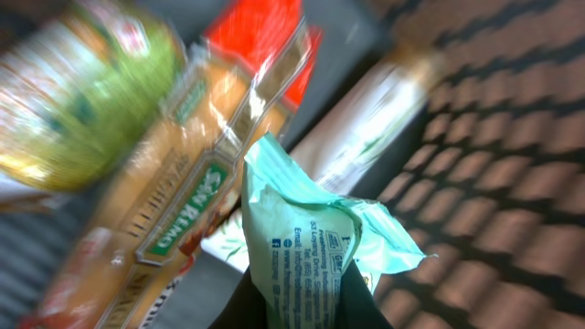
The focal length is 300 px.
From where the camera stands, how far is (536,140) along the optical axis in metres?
0.173

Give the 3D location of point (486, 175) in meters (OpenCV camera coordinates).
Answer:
(0.122, 0.006, 0.186)

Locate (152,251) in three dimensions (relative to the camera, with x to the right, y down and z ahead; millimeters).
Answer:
(-83, 51, 174)

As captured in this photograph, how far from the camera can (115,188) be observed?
6.67 inches

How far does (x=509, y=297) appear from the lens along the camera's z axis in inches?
5.31

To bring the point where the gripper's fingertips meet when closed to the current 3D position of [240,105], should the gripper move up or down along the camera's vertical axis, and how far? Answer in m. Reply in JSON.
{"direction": "up", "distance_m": 0.070}

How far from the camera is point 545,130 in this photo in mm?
170

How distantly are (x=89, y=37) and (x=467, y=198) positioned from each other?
230 millimetres

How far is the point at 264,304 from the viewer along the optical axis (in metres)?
0.065

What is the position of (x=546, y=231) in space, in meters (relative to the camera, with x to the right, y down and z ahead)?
(0.122, 0.032, 0.142)

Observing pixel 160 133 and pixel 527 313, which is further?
pixel 160 133

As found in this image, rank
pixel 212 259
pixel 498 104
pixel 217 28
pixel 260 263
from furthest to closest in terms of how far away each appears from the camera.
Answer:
pixel 212 259 → pixel 498 104 → pixel 217 28 → pixel 260 263

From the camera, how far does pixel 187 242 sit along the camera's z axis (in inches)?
7.37

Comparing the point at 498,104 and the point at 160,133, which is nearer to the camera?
the point at 160,133

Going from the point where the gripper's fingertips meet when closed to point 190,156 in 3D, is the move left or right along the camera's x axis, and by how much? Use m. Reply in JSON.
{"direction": "left", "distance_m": 0.060}

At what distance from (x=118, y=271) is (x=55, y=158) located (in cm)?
7.0

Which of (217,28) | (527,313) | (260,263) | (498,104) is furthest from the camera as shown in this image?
(498,104)

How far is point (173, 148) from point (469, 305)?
0.584 ft

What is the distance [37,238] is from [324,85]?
0.752ft

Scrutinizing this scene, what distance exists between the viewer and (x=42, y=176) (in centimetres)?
15.6

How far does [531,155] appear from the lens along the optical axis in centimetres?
17.2

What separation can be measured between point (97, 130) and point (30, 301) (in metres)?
0.139

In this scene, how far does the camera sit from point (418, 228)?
0.645 feet

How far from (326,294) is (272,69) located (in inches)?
5.73

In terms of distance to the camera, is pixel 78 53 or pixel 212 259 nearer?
pixel 78 53

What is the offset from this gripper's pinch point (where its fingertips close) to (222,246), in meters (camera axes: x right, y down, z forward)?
(-0.051, 0.025, 0.120)

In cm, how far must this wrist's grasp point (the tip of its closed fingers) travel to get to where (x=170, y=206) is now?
10.5
